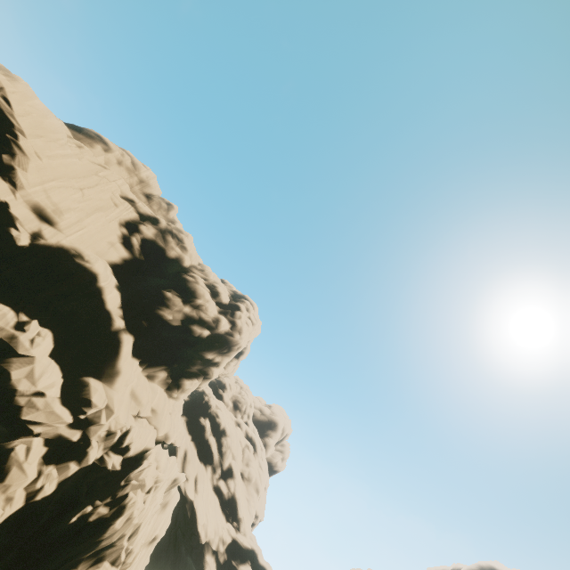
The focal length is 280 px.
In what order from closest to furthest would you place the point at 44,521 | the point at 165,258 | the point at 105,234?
the point at 44,521 → the point at 105,234 → the point at 165,258

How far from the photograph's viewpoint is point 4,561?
14750 mm

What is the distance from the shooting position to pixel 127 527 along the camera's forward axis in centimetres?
1870

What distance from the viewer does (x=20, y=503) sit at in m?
15.2

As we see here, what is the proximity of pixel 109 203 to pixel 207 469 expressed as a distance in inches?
1480

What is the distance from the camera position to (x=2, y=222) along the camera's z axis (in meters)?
19.5

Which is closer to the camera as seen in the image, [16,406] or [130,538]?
[16,406]

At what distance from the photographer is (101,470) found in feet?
61.4

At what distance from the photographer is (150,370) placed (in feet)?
85.7

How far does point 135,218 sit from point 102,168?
592cm

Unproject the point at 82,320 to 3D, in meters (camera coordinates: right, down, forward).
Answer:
(-15.84, 2.75, 22.28)

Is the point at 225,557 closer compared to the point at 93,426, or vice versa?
the point at 93,426

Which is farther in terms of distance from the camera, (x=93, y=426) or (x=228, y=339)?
(x=228, y=339)

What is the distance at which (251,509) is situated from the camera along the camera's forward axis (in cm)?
4200

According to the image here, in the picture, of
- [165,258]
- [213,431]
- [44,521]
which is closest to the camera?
[44,521]

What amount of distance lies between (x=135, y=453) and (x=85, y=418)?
15.7 ft

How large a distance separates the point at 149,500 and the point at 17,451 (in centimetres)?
925

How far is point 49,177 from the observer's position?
71.8 feet

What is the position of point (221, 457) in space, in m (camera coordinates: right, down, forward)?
(-9.80, 26.51, 43.84)

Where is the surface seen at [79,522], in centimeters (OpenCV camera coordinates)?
(-1193, 1379, 1656)

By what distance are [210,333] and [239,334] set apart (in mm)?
3973

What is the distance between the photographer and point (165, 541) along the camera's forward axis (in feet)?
104

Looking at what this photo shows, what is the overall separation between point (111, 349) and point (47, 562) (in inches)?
487
